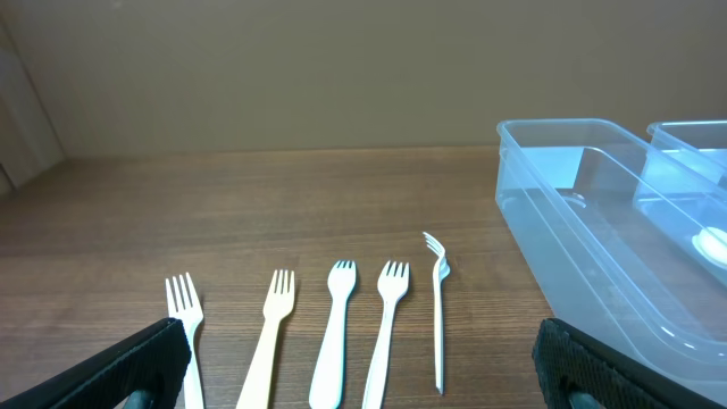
If the end effector should aim straight at the thin white utensil at pixel (326, 386), what in-plane move is needed?
Left: 1.0 in, down: 6.2 in

From where this photo was taken, how far away is the thin white utensil at pixel (326, 386)?
Approximately 10.2 in

whats the distance gripper tips -> the white fork at pixel (193, 316)
Approximately 10.9 in

